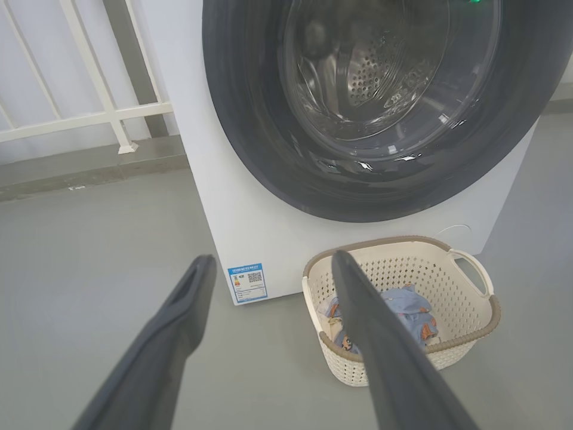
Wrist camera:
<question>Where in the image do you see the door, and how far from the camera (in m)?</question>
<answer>(240, 89), 0.349 m</answer>
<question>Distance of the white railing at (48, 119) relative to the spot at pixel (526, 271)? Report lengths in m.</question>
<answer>Close to 1.573 m.</answer>
